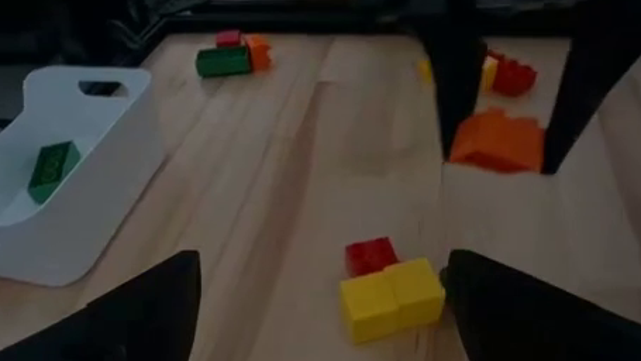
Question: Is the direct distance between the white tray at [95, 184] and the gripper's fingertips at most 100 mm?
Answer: no

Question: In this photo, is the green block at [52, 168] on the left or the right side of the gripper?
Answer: left

